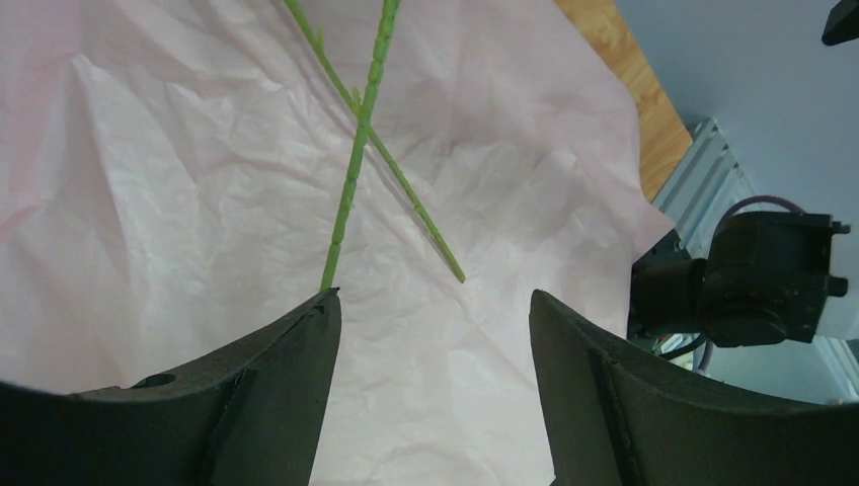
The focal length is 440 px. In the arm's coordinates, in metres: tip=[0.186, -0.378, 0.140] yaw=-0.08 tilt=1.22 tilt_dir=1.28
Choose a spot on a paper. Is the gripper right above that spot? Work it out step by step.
Paper: at (177, 126)
Where the gripper would land: (324, 326)
Offset right in the image ≈ -0.090 m
Offset up in the image ≈ 0.096 m
Image right, in the arm's axes = (cos(yaw), sin(yaw)) = (cos(-0.08), sin(-0.08)) = (0.997, -0.080)
Image up, in the arm's axes = (-sin(yaw), cos(yaw)) = (0.080, 0.997)
Move = offset right * image right + offset up * image up = -0.090 * (0.997, -0.080) + 0.096 * (0.080, 0.997) = (-0.082, 0.103) m
Goal = tip + move = (0.186, -0.378) + (-0.082, 0.103) = (0.104, -0.275) m
Distance to move = sqrt((-0.082)^2 + 0.103^2) = 0.132 m
Lined up (within 0.02 m)? 0.132 >= 0.02, so no
